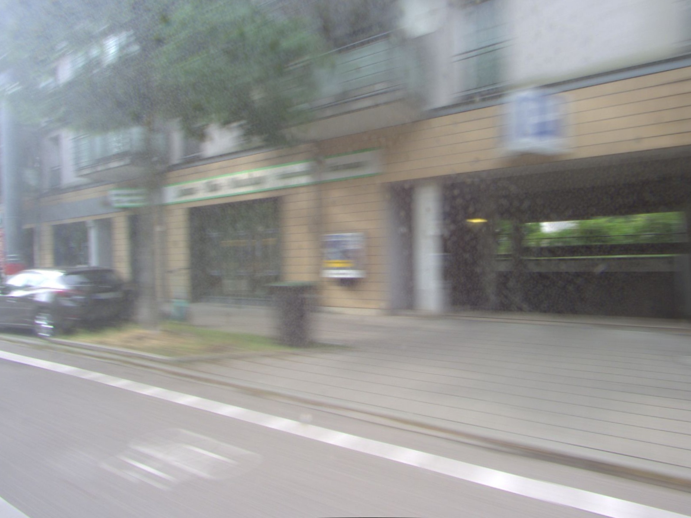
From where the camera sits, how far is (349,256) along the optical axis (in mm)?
9940

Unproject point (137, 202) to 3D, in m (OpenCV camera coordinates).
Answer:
(-7.05, -1.85, 14.85)

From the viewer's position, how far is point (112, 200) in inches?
588

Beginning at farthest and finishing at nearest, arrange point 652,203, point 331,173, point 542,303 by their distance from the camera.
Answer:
point 542,303, point 652,203, point 331,173

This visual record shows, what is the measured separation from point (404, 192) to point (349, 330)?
418cm

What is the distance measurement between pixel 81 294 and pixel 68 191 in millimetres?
11804

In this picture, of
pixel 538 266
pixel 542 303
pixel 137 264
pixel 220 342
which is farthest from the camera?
pixel 542 303

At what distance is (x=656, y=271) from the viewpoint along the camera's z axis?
17.2m

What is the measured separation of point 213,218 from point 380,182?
6.61 metres

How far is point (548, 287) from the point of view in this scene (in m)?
26.1

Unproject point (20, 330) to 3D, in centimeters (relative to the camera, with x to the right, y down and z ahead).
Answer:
(-757, 161, 1031)

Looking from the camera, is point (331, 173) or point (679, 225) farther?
point (679, 225)

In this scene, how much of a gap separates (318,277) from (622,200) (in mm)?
11160

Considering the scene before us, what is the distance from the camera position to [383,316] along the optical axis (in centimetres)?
976

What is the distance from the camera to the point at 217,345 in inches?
291

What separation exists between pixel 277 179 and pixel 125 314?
191 inches

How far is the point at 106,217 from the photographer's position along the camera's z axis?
54.7ft

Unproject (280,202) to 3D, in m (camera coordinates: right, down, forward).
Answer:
(-1.81, -1.54, 12.17)

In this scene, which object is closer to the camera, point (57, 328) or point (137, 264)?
point (57, 328)

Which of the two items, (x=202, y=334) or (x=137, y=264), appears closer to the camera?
(x=202, y=334)

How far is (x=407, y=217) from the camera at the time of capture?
10.9m

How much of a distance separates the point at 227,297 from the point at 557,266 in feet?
48.9

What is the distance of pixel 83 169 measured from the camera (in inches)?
596
